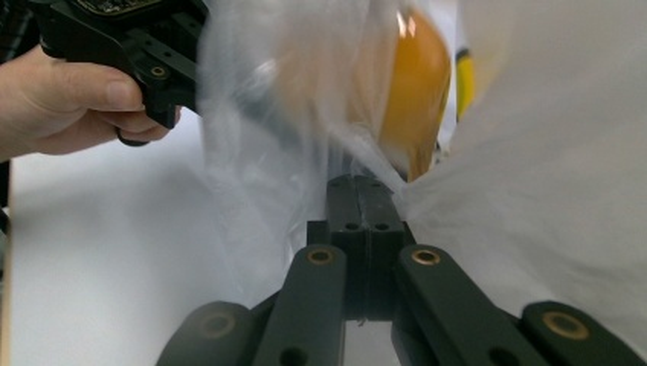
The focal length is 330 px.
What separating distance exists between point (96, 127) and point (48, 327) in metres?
0.13

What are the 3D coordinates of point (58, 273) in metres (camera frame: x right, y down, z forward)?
(-0.188, 0.065, 0.234)

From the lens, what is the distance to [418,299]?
60mm

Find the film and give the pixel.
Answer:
(273,131)

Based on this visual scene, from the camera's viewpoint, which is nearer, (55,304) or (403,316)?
(403,316)

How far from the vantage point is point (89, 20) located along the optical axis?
0.15m

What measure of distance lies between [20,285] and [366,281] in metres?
0.28

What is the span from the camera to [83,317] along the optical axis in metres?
0.21

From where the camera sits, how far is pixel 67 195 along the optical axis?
0.29m

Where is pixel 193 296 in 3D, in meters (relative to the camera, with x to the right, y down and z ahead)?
(-0.079, 0.070, 0.202)

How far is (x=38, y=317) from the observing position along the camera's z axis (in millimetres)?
213

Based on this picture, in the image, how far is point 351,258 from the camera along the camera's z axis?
0.08m

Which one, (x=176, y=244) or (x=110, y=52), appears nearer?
(x=110, y=52)

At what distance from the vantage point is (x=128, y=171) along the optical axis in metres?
0.30

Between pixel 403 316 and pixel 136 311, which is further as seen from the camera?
pixel 136 311

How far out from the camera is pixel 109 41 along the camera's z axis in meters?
0.14

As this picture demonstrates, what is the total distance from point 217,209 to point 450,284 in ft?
0.67

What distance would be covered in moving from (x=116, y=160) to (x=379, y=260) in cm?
31.4
